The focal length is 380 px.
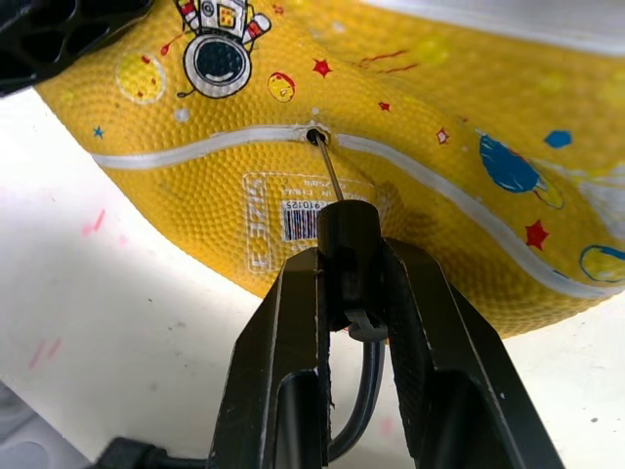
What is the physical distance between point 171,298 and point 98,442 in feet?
0.332

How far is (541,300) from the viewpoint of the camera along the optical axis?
0.077 meters

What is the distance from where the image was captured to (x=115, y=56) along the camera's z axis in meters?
0.095

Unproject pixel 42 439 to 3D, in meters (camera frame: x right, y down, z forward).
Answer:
(-0.169, 0.131, 0.235)

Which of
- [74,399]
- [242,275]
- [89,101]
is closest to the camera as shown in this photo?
[89,101]

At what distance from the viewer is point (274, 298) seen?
0.252 feet

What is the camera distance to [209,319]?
20.2 centimetres

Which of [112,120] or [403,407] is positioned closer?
[403,407]

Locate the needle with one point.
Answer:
(330,176)

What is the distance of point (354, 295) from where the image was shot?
88 millimetres

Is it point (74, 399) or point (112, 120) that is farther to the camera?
point (74, 399)

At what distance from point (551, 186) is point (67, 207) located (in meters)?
0.256

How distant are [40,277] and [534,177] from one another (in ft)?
0.901

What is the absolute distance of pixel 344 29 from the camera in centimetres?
5.3

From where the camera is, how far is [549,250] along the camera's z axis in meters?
0.071

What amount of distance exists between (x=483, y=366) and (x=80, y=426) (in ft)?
0.832

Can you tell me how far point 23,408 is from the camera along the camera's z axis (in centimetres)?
24.0

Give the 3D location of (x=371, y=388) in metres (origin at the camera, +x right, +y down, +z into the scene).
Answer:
(0.018, 0.048, 0.115)
